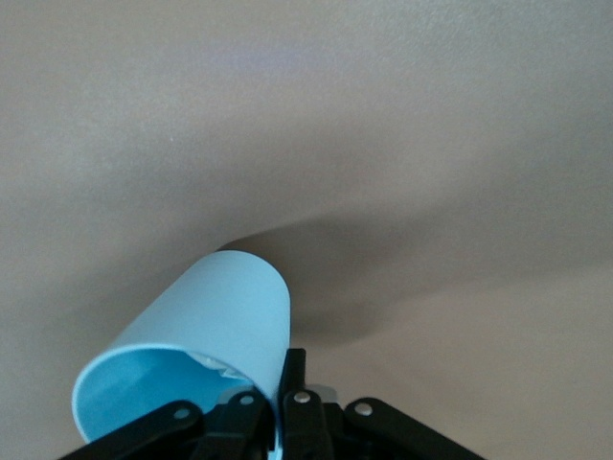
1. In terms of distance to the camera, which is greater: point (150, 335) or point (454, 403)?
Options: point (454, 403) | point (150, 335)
point (454, 403)
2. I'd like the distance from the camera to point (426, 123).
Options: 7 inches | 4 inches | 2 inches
7 inches
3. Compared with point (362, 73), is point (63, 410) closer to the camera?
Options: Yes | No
No
